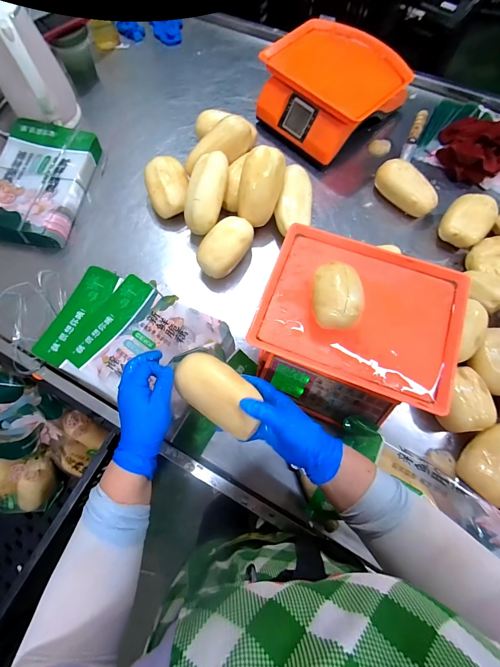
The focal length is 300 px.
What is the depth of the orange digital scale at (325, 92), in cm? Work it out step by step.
Edge pixels: (270, 128), (379, 39)
Physical size ≈ 33.2 cm
Apparent size = √((379 − 270)² + (128 − 39)²) = 141 px
Distance = focal length × physical size / apparent size = 300 × 33.2 / 141 = 70.6 cm
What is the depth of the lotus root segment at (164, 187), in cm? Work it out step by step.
Edge pixels: (166, 155), (166, 220)
Physical size ≈ 14.2 cm
Apparent size = 220 − 155 = 65 px
Distance = focal length × physical size / apparent size = 300 × 14.2 / 65 = 65.5 cm
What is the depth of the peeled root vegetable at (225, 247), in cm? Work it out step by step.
Edge pixels: (246, 220), (203, 273)
Physical size ≈ 14.1 cm
Apparent size = √((246 − 203)² + (273 − 220)²) = 68 px
Distance = focal length × physical size / apparent size = 300 × 14.1 / 68 = 62.2 cm
